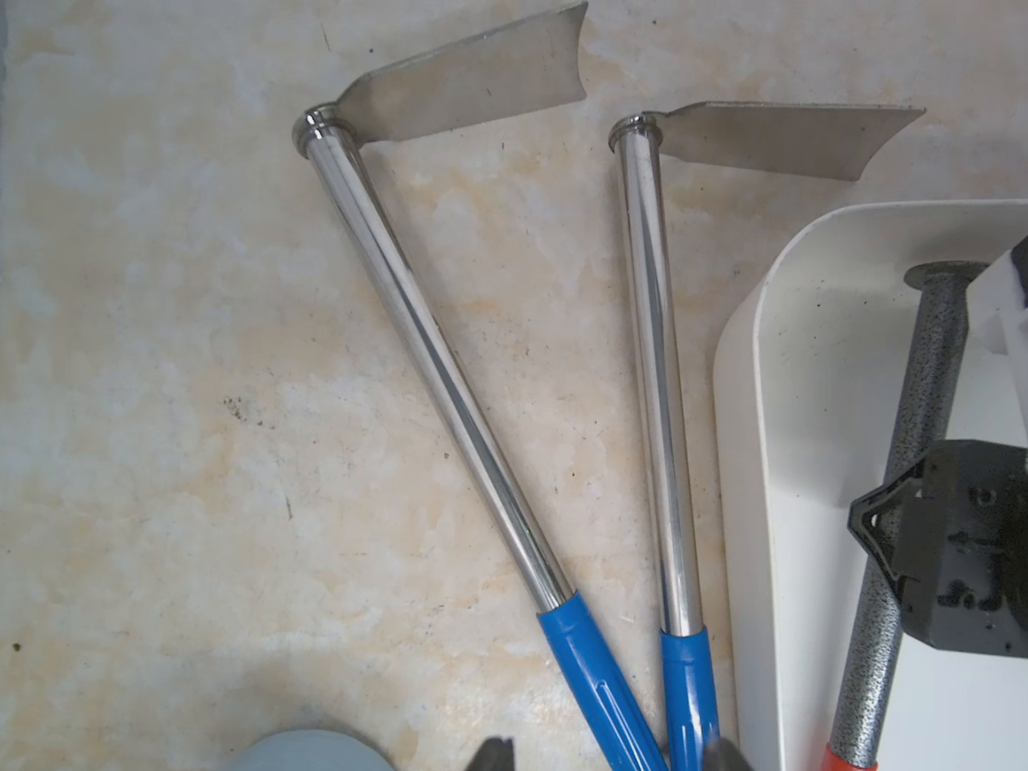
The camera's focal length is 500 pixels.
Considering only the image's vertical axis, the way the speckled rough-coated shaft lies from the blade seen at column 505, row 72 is down.
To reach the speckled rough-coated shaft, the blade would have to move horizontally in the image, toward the right.
